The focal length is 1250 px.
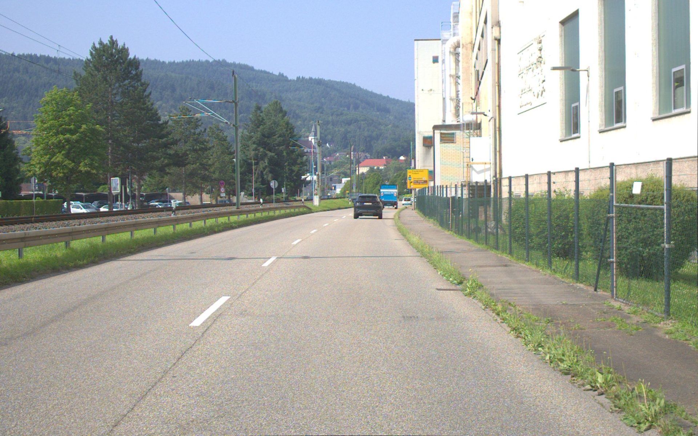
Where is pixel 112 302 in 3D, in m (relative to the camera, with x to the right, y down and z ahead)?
(-3.23, 1.23, 17.19)

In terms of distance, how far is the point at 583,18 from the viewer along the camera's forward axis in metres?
40.5

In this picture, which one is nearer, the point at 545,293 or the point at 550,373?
the point at 550,373

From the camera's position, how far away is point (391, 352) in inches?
488

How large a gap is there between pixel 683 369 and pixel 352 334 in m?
4.30

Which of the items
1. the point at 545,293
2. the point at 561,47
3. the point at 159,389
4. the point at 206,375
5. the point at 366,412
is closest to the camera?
the point at 366,412

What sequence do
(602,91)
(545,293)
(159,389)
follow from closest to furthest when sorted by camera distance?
1. (159,389)
2. (545,293)
3. (602,91)

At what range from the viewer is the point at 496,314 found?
53.4 ft

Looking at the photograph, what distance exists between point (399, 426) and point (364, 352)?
3950 millimetres

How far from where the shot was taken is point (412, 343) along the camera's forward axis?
13.1 metres

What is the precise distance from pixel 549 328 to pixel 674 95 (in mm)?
18832

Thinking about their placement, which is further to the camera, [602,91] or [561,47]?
[561,47]

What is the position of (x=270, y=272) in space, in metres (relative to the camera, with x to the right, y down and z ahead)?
(-1.46, 1.14, 24.02)

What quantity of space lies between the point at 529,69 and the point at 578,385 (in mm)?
40315

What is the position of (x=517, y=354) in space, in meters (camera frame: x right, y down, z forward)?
(1.69, 1.39, 12.31)

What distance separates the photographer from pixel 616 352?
38.7 feet

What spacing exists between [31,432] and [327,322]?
730 centimetres

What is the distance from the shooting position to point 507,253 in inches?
1165

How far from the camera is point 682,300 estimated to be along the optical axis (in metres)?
15.9

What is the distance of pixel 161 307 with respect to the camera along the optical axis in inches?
658

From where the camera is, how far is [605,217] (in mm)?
19776

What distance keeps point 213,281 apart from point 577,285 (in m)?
6.24

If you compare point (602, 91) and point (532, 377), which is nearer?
point (532, 377)
